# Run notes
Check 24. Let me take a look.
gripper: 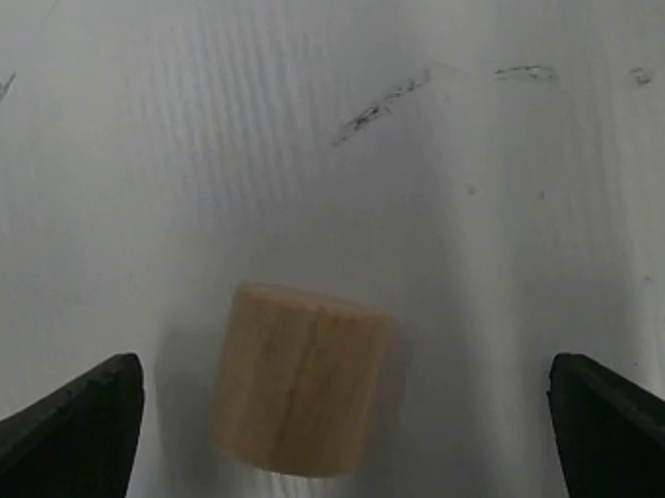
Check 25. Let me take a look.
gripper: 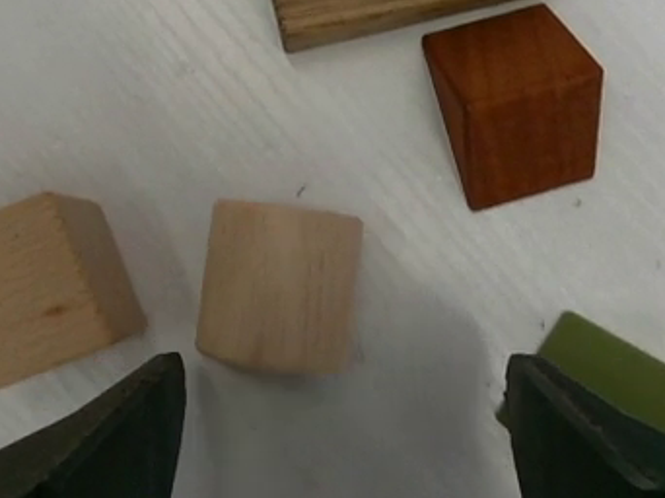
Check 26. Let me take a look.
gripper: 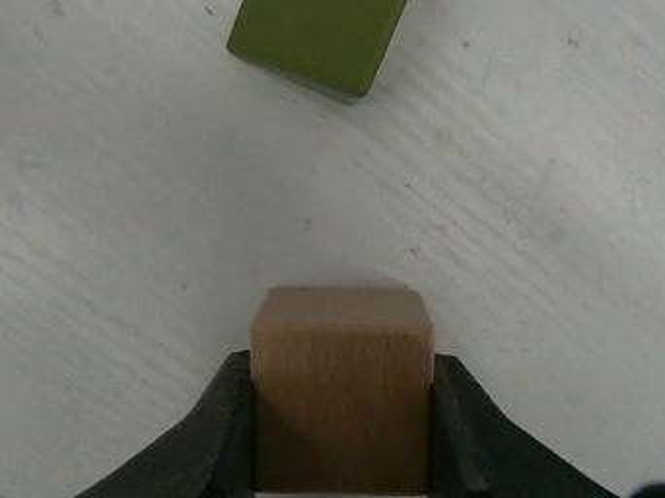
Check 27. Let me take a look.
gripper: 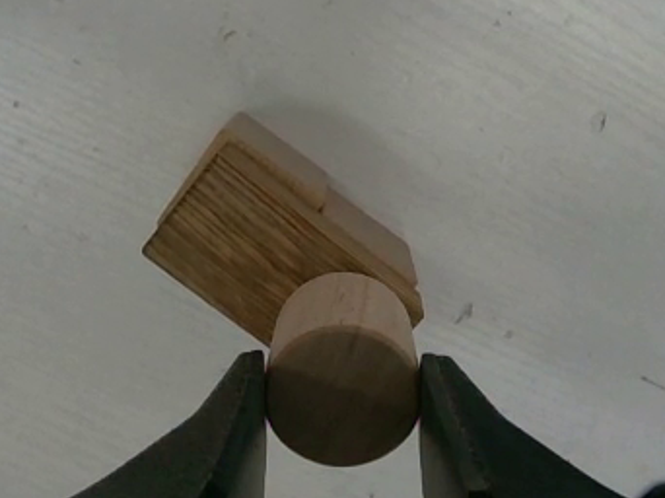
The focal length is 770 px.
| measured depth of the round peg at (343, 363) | 135 millimeters |
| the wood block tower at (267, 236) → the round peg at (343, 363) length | 44 millimeters |
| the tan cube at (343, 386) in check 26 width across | 29 millimeters |
